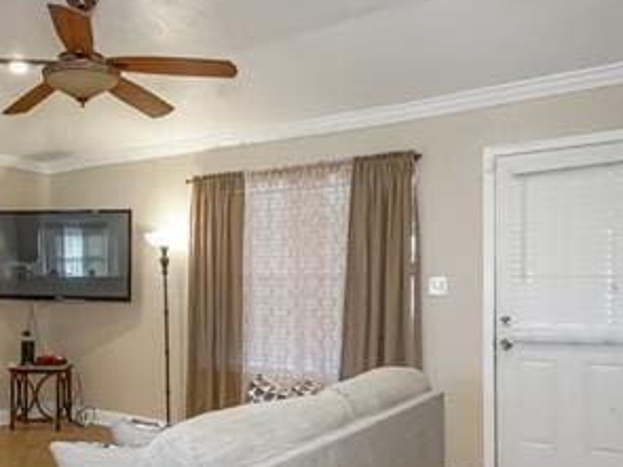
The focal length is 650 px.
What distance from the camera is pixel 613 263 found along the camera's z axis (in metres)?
4.07

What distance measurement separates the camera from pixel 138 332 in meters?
5.62

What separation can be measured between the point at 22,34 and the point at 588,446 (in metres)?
3.86

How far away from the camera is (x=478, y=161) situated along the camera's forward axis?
440 centimetres

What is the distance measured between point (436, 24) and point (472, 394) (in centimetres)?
227

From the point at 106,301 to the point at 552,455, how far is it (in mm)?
3549

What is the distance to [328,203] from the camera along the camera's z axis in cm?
482

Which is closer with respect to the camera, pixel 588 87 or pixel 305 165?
pixel 588 87

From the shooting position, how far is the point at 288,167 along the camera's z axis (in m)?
4.95

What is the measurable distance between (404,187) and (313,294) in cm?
100

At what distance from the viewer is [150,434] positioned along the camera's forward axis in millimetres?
2100

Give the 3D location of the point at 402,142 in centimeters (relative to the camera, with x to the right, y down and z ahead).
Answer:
(57, -61, 464)

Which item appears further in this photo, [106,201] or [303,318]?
[106,201]

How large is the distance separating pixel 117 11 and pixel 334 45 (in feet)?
3.84

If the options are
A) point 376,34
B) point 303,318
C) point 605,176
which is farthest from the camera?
point 303,318

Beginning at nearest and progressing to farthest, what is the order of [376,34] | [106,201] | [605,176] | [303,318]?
[376,34]
[605,176]
[303,318]
[106,201]

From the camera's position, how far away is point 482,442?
4.27 meters

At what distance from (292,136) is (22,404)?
11.2 ft

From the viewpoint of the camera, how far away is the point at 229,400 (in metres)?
5.07

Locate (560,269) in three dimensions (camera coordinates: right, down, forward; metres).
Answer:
(1.41, 0.22, 4.17)

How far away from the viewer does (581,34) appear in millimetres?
3591

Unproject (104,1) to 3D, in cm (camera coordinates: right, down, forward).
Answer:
(-94, -104, 285)

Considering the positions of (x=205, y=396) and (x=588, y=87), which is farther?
(x=205, y=396)
